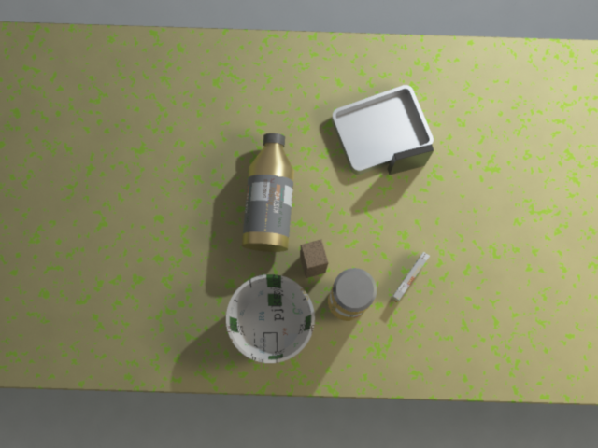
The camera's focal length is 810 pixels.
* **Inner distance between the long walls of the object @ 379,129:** 86 millimetres
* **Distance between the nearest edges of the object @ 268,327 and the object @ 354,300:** 23 millimetres
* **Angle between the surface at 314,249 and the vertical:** 90 deg
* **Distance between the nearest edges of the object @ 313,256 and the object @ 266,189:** 17 millimetres
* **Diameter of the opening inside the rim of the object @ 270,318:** 105 millimetres
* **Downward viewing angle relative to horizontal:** 78 deg
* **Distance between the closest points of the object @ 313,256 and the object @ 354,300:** 22 millimetres
